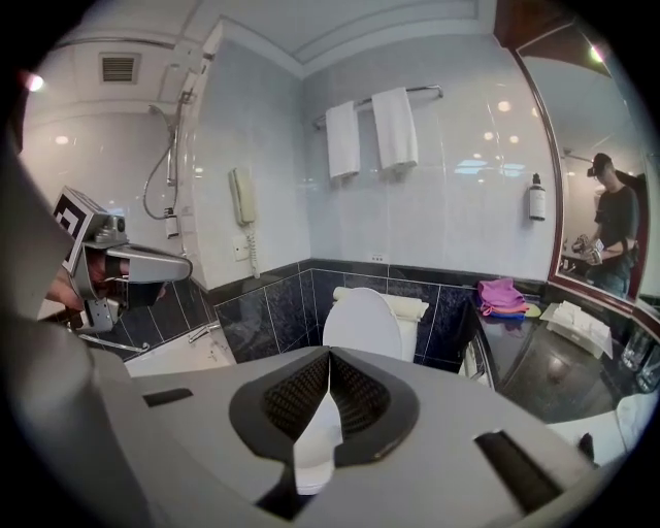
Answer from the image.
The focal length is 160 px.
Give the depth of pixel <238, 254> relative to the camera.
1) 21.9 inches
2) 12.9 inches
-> 1)
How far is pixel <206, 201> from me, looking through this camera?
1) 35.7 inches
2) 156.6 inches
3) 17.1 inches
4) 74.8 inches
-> 3)
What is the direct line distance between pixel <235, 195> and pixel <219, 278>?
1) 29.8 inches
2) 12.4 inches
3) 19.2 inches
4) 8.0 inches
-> 2)
